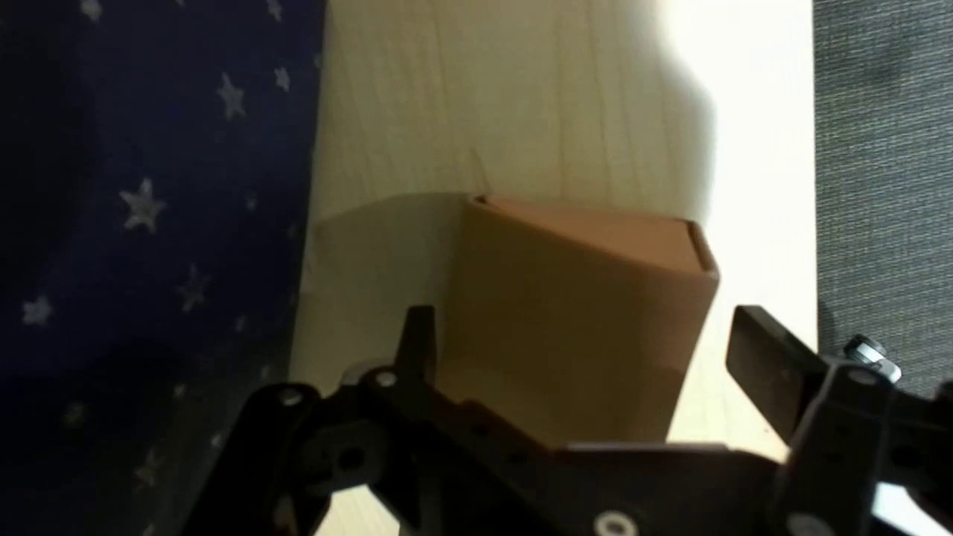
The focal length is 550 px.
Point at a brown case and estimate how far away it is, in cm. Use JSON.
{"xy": [584, 284], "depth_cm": 13.3}
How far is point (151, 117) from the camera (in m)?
0.090
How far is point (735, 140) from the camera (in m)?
0.167
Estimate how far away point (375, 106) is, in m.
0.156
